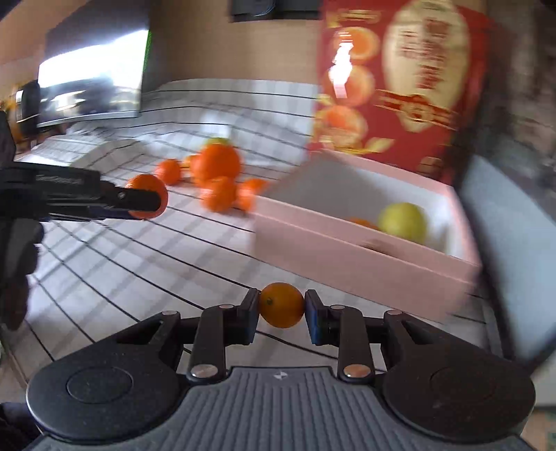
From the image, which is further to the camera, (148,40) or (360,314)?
(148,40)

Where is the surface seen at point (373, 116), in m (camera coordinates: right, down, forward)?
(0.134, -0.170, 0.329)

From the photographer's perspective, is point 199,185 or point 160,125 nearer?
point 199,185

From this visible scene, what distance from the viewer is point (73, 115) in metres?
0.548

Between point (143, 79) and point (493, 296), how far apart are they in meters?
0.668

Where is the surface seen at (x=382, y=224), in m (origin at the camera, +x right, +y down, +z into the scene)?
(0.108, -0.010, 0.262)

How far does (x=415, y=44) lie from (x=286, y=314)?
1.230 feet

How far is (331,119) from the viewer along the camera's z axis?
380 millimetres

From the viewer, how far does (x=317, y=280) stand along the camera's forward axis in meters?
0.230

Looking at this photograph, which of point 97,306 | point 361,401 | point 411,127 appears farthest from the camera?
point 411,127

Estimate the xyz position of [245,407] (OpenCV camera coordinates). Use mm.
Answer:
(-7, 36, 45)

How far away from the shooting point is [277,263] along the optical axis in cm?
24.0

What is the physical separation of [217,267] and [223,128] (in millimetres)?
339

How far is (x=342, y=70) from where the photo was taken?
0.330 metres

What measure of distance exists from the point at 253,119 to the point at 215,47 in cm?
21.6

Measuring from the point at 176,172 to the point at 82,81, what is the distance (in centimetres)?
54.0

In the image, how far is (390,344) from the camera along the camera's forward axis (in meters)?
0.075

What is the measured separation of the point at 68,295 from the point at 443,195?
46.0cm

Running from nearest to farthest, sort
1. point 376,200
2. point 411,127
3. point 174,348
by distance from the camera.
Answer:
point 174,348 → point 411,127 → point 376,200

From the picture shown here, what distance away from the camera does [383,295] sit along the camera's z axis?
20.5cm

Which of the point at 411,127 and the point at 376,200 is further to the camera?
the point at 376,200

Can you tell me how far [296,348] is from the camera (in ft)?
0.571

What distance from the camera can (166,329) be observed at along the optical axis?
0.242 ft
